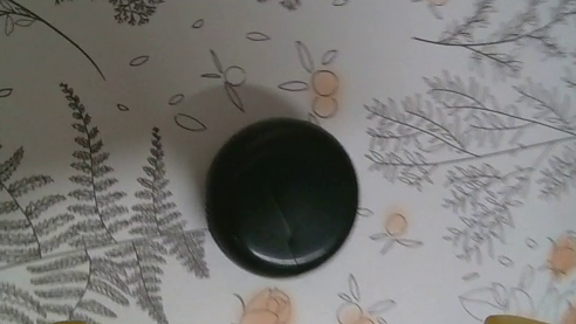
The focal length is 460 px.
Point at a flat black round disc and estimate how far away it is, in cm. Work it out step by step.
Pixel: (282, 195)
Edges: (282, 117), (282, 276)
Apparent size = 276 − 117 = 159 px
True size ≈ 4.8 cm
Distance = focal length × true size ÷ apparent size = 460 × 4.8 ÷ 159 = 13.9 cm
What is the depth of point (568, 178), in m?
0.20
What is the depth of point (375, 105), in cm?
16.5
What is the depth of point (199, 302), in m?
0.15
